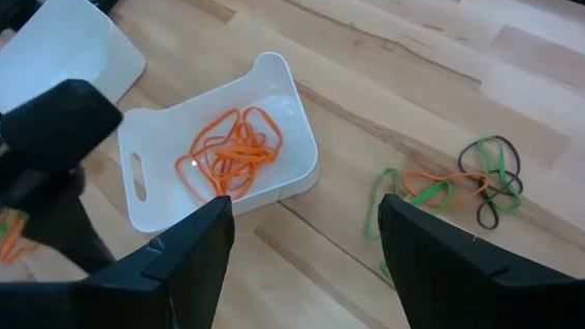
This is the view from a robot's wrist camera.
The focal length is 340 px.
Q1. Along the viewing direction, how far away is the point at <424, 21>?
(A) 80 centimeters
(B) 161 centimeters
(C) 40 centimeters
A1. C

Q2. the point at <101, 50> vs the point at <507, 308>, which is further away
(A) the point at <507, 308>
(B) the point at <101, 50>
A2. B

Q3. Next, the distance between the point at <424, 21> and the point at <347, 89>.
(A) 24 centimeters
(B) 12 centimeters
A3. B

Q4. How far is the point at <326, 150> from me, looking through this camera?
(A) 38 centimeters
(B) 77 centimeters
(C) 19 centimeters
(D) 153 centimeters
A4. A

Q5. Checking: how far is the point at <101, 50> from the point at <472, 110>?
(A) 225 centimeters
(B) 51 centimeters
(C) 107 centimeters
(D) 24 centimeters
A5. B

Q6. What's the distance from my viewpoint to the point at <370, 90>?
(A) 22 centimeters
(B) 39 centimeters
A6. B

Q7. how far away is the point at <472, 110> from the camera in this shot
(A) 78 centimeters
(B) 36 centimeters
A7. B

